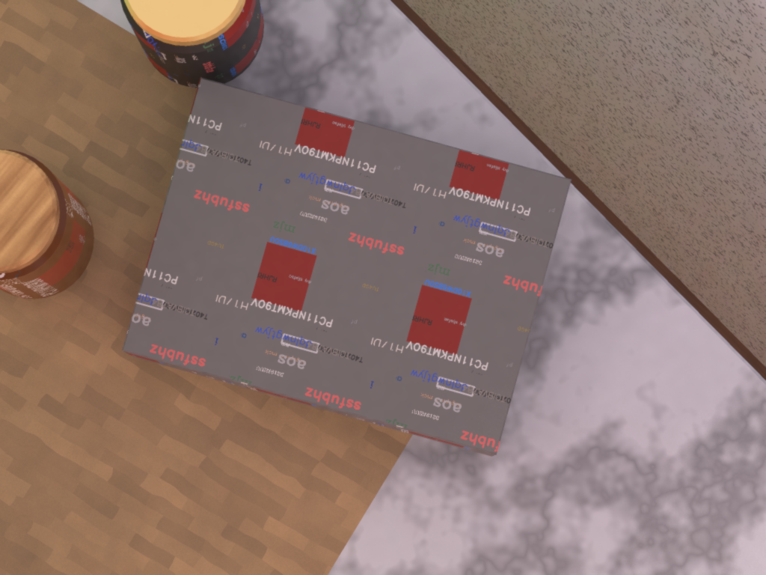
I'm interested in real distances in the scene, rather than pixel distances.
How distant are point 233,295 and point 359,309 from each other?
2.76 inches

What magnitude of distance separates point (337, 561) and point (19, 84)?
331 millimetres

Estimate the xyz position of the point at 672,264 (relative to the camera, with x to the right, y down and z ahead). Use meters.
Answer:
(0.256, -0.020, 2.134)

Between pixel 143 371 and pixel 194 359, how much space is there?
69 millimetres

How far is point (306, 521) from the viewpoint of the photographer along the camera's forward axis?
4.524 ft

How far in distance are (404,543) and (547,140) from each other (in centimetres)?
83.3

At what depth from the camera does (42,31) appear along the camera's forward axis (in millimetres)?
1403

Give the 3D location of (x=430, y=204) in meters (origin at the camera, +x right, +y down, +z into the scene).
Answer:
(0.026, -0.046, 1.334)

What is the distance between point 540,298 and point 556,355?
0.111 ft

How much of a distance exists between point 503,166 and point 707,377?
0.577 feet

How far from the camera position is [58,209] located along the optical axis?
1256mm

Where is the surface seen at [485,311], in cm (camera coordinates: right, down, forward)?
(5.7, 1.3, 132.9)

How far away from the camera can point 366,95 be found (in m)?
1.401

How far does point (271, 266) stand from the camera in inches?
52.41

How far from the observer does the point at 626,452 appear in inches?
54.46

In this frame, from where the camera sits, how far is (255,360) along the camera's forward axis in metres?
1.327

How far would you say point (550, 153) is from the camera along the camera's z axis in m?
2.178

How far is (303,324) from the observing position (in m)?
1.329
